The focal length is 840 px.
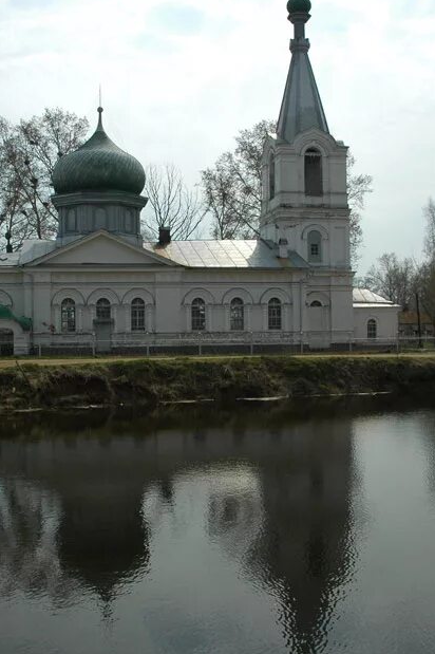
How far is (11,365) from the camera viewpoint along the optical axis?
1278 inches

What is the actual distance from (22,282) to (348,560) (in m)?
31.5

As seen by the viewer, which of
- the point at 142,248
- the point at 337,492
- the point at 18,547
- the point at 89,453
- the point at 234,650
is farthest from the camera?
the point at 142,248

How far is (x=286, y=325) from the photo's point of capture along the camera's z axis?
4411 cm

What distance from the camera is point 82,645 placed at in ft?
31.7

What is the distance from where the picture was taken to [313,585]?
1172cm

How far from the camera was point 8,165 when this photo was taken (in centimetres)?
4995

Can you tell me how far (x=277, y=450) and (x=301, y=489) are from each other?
432cm

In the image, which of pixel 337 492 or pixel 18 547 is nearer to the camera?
pixel 18 547

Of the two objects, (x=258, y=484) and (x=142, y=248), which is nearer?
(x=258, y=484)

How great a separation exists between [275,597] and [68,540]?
13.5 ft

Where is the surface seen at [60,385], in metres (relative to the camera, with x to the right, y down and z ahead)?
(-5.80, 2.15, 30.90)

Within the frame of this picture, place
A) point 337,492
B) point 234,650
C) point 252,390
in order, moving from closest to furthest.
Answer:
point 234,650, point 337,492, point 252,390

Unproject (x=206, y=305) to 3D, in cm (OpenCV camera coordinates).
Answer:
(-58, -109, 4324)

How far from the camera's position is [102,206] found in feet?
144

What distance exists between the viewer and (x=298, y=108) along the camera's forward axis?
151ft

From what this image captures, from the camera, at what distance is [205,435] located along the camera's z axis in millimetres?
24518

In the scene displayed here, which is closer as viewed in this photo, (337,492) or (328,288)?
(337,492)

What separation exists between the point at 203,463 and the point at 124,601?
9.50m

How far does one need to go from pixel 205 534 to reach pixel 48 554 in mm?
2745

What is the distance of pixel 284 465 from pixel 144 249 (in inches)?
926

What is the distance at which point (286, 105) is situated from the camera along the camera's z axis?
4642cm

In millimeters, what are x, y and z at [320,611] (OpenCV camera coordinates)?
(1309, 3618, 10772)
